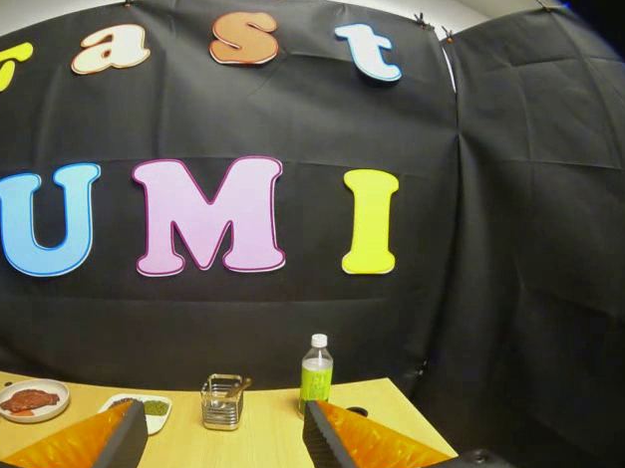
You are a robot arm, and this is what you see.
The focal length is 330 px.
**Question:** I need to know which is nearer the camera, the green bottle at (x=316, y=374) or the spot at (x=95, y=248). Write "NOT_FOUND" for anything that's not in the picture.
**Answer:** green bottle at (x=316, y=374)

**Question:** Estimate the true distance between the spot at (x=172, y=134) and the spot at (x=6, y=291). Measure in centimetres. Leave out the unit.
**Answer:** 68.2

